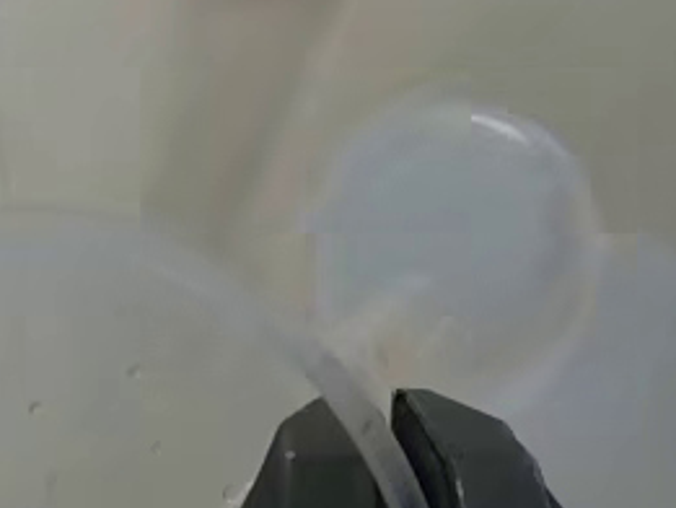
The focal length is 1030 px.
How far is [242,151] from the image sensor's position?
12.86 inches

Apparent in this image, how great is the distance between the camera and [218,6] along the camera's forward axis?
37.3cm

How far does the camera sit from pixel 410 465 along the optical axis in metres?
0.08

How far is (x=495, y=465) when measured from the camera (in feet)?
0.25

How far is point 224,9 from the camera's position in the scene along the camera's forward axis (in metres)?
0.37

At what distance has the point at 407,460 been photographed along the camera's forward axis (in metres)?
0.08

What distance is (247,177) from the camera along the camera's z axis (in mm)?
318
